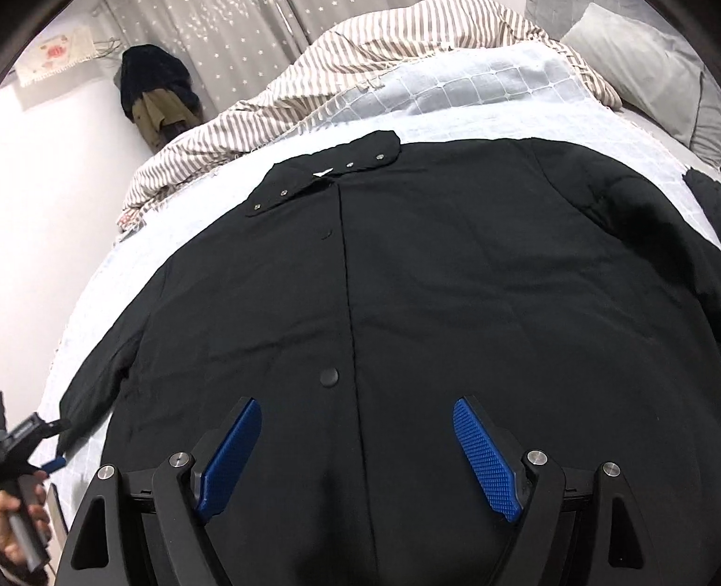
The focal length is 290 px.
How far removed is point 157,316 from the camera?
29.4cm

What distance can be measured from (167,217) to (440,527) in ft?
2.732

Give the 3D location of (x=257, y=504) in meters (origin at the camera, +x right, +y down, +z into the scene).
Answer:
(-0.069, 0.138, 0.143)

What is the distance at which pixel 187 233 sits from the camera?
483 mm

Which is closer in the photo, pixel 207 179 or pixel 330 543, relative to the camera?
pixel 330 543

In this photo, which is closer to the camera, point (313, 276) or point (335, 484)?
point (335, 484)

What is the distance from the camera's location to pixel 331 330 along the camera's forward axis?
21.6 cm

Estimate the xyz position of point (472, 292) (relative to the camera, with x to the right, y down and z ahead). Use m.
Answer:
(0.081, -0.001, 0.199)

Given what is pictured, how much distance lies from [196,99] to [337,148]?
2.057 meters

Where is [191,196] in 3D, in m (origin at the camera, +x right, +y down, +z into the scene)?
(-0.460, -0.273, 0.659)

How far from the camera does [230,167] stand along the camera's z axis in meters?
0.693

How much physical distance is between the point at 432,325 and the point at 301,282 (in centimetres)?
12.6

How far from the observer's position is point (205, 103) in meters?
1.604

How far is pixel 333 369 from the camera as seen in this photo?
0.194 m

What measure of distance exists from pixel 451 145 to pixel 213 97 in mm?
2170

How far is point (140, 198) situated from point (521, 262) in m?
1.127

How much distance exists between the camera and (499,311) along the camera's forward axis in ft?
0.593

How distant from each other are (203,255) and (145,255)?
0.323 meters

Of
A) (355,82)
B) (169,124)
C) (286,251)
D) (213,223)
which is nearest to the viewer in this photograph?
(286,251)

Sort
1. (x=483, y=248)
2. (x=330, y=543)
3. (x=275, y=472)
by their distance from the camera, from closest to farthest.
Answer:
1. (x=330, y=543)
2. (x=275, y=472)
3. (x=483, y=248)

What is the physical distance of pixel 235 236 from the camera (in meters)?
0.350

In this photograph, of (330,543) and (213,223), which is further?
(213,223)

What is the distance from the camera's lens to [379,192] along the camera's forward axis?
0.316 metres
